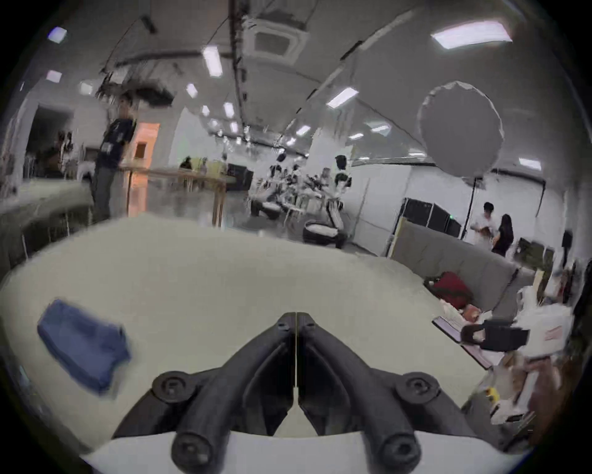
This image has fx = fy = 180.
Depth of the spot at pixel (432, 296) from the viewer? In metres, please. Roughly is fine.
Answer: Roughly 0.74 metres from the viewpoint.
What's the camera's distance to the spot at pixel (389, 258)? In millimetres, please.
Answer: Roughly 1356 millimetres.
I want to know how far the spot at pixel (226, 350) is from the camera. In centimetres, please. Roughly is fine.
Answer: The camera is 28 centimetres from the spot at pixel (226, 350).
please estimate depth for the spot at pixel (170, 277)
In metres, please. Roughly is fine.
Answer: It's 0.44 metres away.
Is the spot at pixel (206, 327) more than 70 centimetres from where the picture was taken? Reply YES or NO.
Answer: NO
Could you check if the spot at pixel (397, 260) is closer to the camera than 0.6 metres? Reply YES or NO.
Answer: NO
